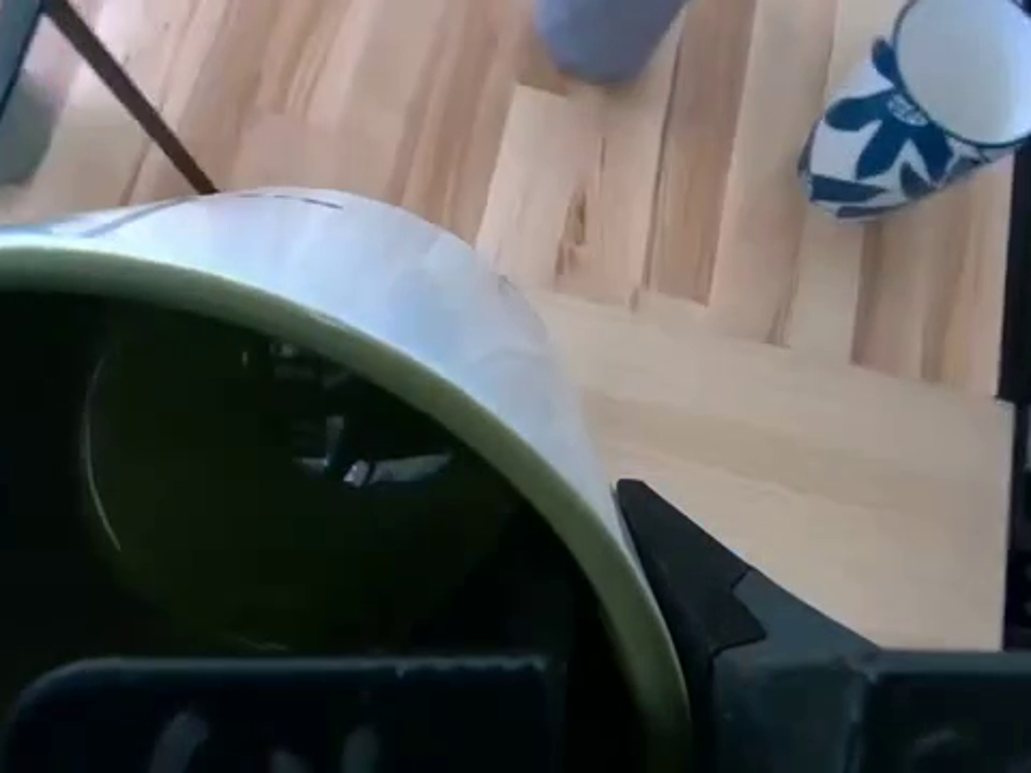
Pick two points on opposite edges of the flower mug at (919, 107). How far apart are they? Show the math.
Real size ≈ 7.3 cm
Edge pixels: (865, 60), (985, 164)
Size in the image = √((985 - 865)² + (164 - 60)²) = 159 px
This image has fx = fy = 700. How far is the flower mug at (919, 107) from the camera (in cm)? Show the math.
Distance = focal length · real size / size in the image = 700 · 7.3 / 159 = 32.1 cm
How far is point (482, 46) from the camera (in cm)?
39.7
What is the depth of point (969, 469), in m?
0.346
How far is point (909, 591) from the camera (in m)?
0.330
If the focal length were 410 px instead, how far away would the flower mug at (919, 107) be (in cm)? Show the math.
Distance = focal length · real size / size in the image = 410 · 7.3 / 159 = 18.8 cm
